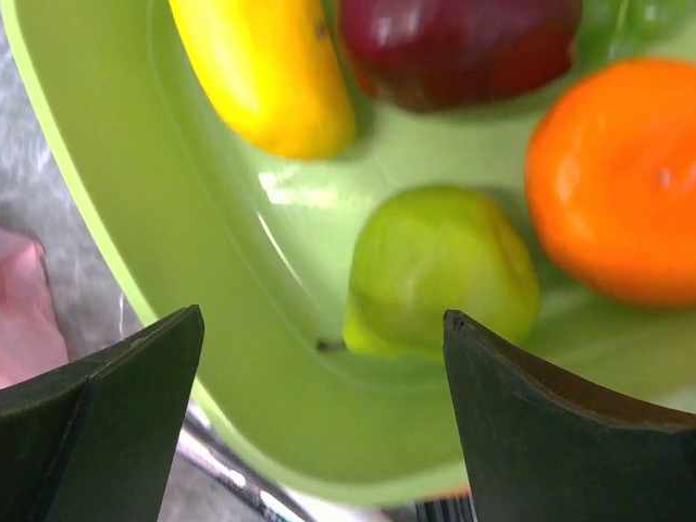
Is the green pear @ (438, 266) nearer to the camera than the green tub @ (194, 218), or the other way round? green pear
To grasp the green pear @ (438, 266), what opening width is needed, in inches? 2.7
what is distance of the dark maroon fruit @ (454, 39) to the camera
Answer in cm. 15.0
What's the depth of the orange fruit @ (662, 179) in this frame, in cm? 14.5
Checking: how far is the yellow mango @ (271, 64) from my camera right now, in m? 0.182
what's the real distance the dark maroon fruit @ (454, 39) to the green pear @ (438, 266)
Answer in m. 0.074
